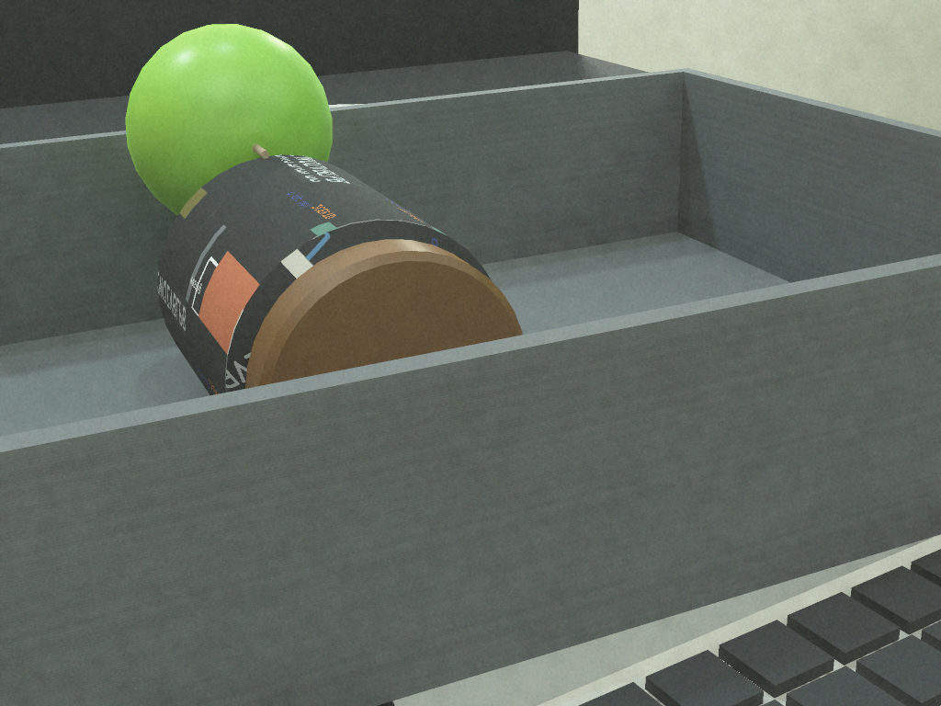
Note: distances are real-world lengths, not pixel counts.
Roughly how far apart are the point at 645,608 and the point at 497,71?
0.771 meters

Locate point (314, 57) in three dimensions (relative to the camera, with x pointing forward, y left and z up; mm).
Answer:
(1001, 124, 236)

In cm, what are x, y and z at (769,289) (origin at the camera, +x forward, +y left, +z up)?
(28.1, -6.7, 1.4)

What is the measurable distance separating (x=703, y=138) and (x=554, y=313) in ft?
0.396

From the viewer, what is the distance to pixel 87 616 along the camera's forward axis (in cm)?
23.2

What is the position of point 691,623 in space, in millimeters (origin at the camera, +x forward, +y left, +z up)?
(292, -51, -63)

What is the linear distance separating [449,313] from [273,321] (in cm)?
4.4

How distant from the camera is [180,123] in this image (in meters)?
0.387

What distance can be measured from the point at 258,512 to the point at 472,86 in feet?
2.441

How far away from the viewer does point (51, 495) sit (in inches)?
8.70

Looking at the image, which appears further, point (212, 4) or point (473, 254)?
point (212, 4)

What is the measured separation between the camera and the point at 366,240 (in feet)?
1.031

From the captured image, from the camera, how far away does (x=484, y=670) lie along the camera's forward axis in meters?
0.276

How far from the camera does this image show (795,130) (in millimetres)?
483

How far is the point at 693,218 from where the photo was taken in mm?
557

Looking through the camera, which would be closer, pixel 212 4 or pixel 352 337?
pixel 352 337

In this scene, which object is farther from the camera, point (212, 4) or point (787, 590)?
point (212, 4)

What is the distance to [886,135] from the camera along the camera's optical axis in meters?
0.438

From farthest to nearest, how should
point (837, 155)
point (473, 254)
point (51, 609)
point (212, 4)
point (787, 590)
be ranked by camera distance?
point (212, 4) → point (473, 254) → point (837, 155) → point (787, 590) → point (51, 609)

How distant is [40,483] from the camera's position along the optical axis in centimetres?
21.9

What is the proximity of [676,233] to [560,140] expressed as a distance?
0.077m

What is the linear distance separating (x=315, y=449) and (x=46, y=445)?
0.162ft

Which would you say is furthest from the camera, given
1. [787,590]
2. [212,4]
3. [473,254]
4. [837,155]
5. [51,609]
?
[212,4]
